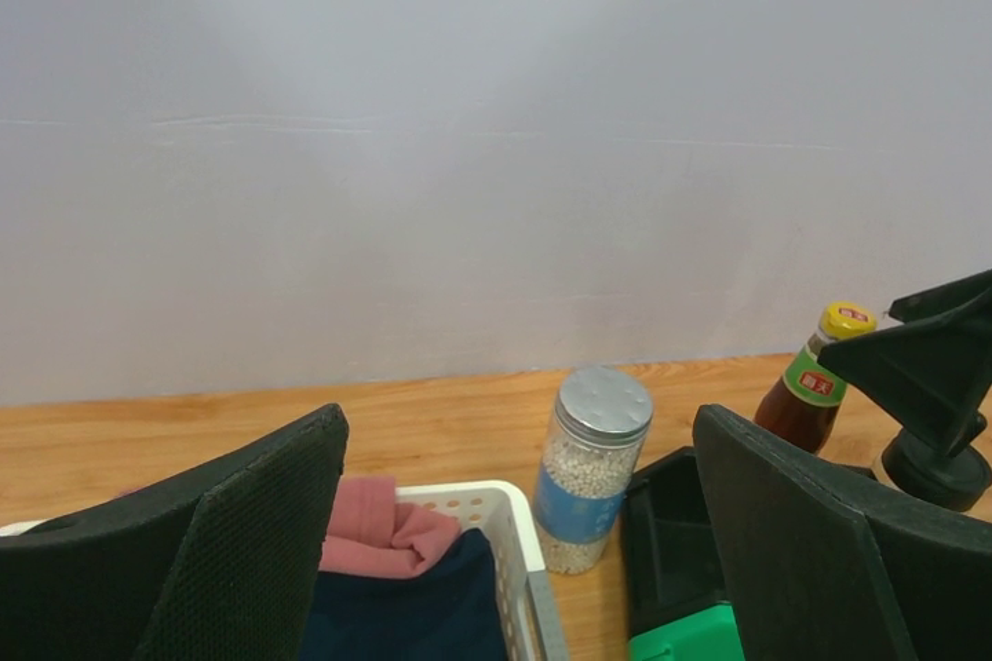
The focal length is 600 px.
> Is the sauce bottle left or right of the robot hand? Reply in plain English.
Should be right.
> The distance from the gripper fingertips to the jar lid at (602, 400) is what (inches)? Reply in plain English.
It's 8.2 inches.
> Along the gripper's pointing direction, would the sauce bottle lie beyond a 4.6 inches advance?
Yes.
